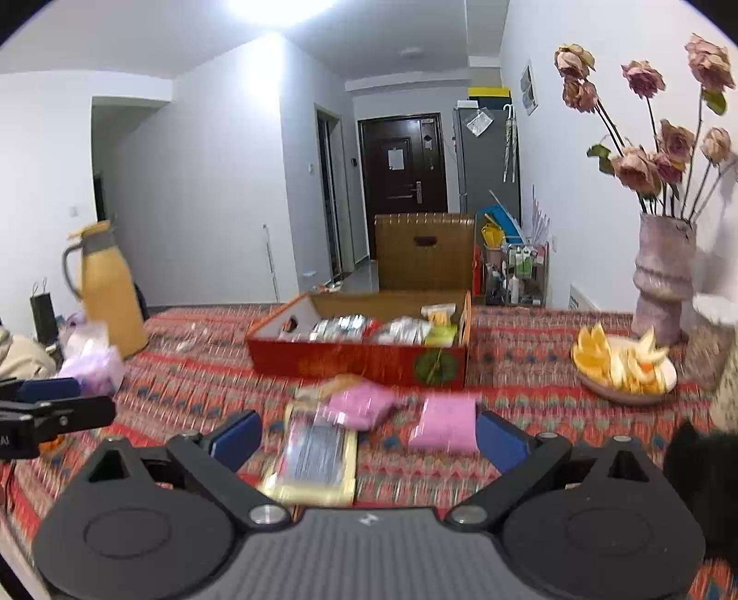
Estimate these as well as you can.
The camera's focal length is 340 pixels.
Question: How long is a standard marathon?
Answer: A standard marathon is 42.195 kilometres long.

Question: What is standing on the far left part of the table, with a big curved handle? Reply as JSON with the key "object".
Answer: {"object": "jug"}

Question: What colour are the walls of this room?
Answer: The walls are white.

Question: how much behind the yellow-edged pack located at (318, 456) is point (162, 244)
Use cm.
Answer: 292.8 centimetres.

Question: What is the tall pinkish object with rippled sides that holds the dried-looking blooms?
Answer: It is a vase.

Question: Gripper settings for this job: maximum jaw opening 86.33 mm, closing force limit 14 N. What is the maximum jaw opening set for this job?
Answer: The maximum jaw opening is 86.33 mm.

